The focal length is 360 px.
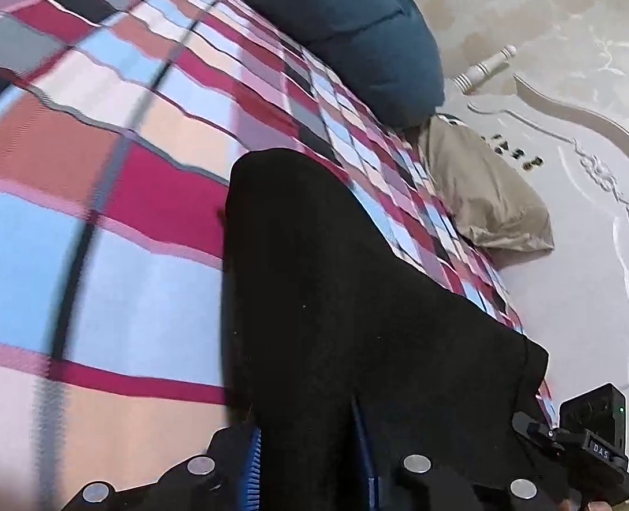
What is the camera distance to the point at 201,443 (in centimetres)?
9.7

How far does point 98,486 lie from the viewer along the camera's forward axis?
56 millimetres

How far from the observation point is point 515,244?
0.77 meters

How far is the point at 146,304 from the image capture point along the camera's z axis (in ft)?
0.37

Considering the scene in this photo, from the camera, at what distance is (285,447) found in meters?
0.09

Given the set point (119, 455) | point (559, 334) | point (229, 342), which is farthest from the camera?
point (559, 334)

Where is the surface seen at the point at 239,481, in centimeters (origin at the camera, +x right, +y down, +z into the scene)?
(-1.7, 5.1, 6.7)

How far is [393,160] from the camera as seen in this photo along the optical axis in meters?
0.60

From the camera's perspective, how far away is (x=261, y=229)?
14.5 centimetres

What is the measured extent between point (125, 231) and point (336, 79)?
2.264 ft

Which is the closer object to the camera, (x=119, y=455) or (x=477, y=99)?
(x=119, y=455)

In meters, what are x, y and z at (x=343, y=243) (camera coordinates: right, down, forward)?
(0.012, -0.005, 0.147)

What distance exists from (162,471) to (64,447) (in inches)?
1.19

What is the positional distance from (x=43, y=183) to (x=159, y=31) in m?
0.23

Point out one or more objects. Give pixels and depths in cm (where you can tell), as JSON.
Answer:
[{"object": "beige pillow", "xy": [487, 193], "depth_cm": 71.8}, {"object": "black pants", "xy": [354, 315], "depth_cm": 13.2}, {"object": "checked bedspread", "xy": [19, 211], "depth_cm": 8.8}, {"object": "blue cushion", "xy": [364, 25], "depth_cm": 62.2}, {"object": "carved white headboard", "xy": [613, 245]}]

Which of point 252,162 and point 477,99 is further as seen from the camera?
point 477,99

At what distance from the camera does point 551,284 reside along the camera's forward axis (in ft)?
2.40

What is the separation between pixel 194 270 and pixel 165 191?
0.139ft
